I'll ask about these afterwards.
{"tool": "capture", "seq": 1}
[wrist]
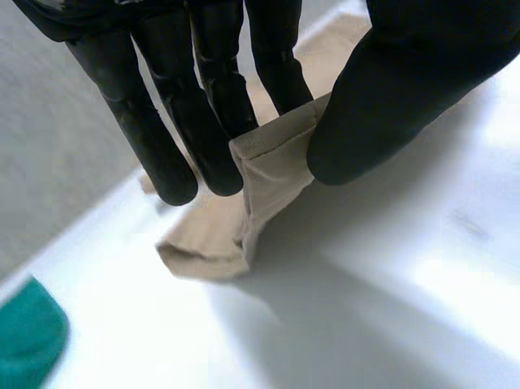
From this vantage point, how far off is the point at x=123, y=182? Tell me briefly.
Close to 712 mm.
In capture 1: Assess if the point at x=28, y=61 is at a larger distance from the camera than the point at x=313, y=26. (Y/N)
N
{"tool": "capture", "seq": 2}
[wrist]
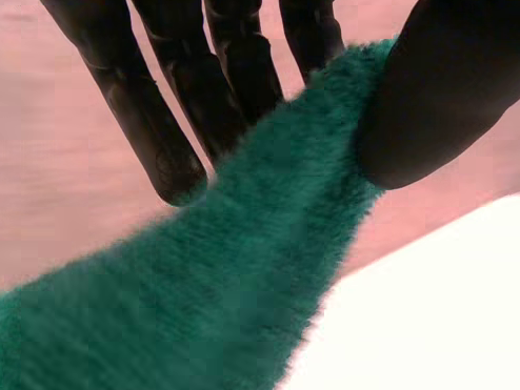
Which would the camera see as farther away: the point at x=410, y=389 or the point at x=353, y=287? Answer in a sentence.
My answer is the point at x=353, y=287.
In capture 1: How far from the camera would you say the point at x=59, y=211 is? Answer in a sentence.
That's 665 mm.
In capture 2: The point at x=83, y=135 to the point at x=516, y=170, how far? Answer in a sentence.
I'd say 866 mm.
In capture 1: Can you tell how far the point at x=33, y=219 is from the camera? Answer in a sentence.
It's about 644 mm away.
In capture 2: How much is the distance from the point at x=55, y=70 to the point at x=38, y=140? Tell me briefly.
About 93 mm, straight-line.
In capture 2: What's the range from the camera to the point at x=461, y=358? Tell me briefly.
Roughly 362 mm from the viewpoint.
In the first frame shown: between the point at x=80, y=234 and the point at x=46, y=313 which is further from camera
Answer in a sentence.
The point at x=80, y=234 sits farther back.
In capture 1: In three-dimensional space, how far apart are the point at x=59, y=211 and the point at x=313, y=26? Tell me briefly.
Roughly 767 mm in a straight line.
